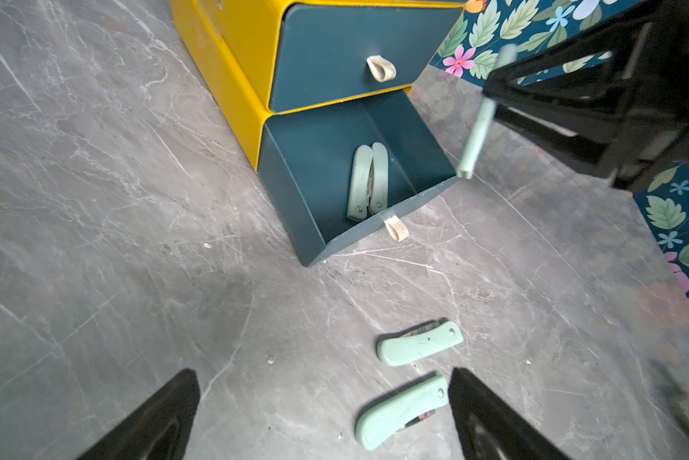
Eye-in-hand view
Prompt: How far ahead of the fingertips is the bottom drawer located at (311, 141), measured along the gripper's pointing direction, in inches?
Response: 10.1 in

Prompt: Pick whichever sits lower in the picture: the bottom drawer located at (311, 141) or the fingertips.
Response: the fingertips

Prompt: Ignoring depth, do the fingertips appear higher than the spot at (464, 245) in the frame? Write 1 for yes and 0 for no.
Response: 0

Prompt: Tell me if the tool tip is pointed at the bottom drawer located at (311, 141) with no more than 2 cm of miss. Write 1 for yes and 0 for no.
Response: 0

